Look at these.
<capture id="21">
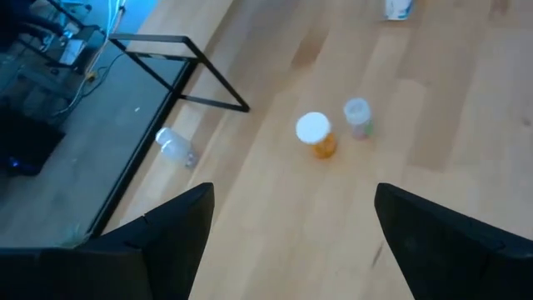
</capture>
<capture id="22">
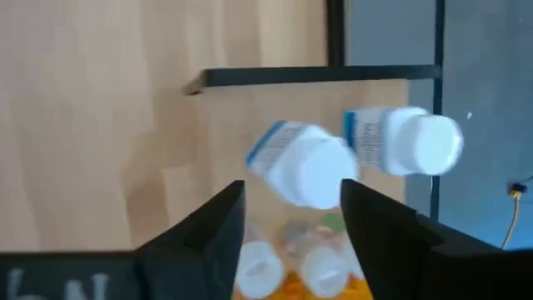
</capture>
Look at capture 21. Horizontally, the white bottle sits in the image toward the left.
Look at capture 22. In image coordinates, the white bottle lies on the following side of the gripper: right.
